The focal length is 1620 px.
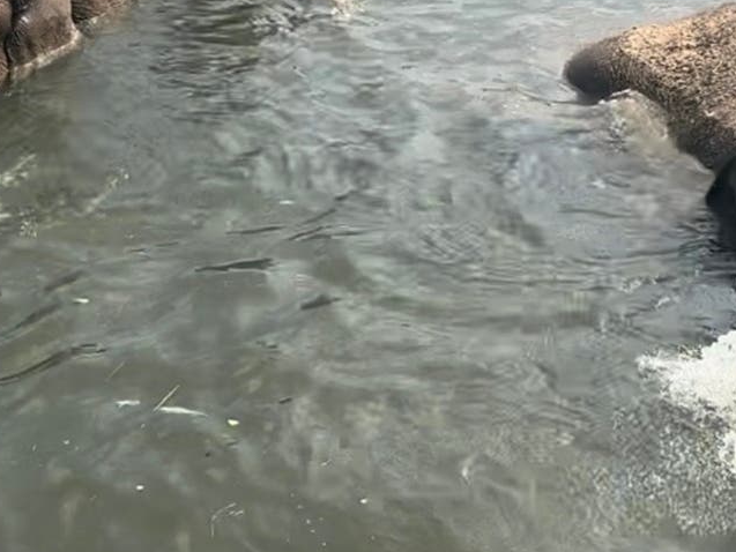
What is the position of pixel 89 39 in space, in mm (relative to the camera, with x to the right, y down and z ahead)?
(-1780, -1509, 10266)

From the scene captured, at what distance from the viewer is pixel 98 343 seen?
6808mm

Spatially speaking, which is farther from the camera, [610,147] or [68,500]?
[610,147]

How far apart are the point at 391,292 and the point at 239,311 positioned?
0.70 m

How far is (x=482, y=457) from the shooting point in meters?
6.17

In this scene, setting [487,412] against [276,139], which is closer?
[487,412]

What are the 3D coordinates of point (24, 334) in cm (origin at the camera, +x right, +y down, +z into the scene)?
(-144, 24, 684)

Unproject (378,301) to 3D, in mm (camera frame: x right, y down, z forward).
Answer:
(46, 115, 7250)

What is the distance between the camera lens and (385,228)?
7.91 meters

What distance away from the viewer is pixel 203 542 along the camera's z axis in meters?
5.65

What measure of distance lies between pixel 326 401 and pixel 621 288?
66.1 inches

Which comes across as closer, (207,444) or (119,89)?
(207,444)

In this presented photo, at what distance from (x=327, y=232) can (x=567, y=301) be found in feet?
4.15

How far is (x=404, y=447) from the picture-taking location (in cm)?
621

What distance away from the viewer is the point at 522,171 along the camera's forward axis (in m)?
8.61

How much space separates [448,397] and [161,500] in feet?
4.28

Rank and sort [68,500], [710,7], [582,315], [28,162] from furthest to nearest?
[710,7]
[28,162]
[582,315]
[68,500]

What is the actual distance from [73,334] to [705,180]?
350 centimetres

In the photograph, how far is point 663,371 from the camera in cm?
674

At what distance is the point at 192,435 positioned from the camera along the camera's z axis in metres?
6.22

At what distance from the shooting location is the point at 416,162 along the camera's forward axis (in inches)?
341

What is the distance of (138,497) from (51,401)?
0.74m

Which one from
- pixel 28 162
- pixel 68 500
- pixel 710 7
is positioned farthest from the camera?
pixel 710 7
